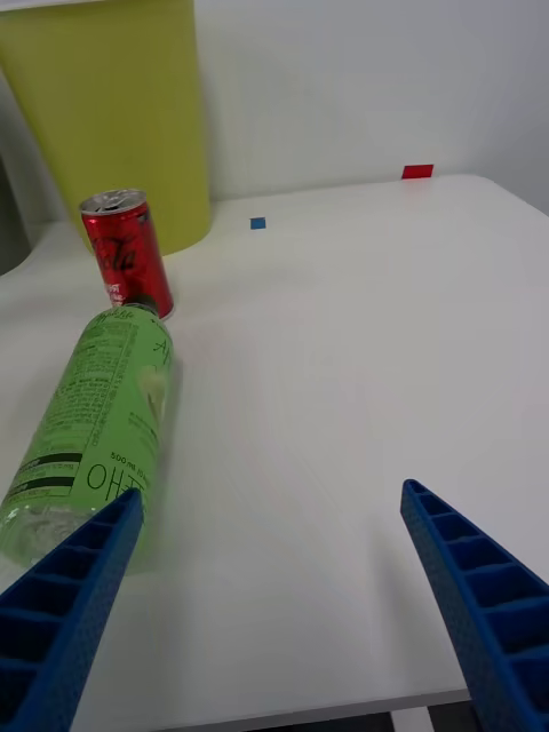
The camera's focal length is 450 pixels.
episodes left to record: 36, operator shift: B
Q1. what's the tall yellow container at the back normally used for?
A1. holding trash or other items

Q2. Depth of the bottle at <96, 423> from the viewer?
A2. 21.5 cm.

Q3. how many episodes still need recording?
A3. 36 episodes

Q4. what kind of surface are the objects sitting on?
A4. a smooth white tabletop

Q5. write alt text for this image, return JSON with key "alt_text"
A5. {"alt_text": "Blue gripper fingers over a white table with a green bottle lying down, a red cola can and a yellow bin"}

Q6. Judging from the image, how far is the bottle at <96, 423> from the red can at <127, 253>?
A6. 17.8 cm.

Q7. How far is the point at <334, 599> located from the point at <313, 408>?
A7. 12.4 cm.

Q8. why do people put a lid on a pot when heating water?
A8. It traps heat and steam so the water boils faster.

